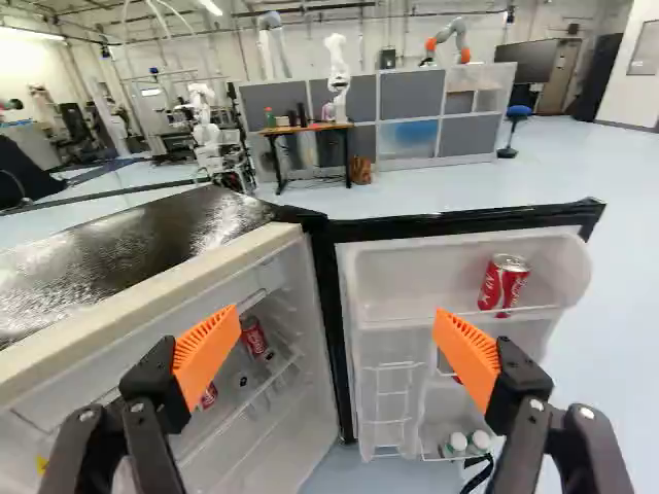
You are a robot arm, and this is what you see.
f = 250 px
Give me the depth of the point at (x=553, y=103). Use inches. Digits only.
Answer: 259.4
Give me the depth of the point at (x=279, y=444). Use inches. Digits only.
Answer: 30.8
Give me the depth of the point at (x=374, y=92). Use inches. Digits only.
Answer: 122.5
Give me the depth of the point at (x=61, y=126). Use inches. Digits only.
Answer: 216.8
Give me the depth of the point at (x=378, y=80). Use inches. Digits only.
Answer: 120.4
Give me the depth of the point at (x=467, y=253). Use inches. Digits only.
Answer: 16.6
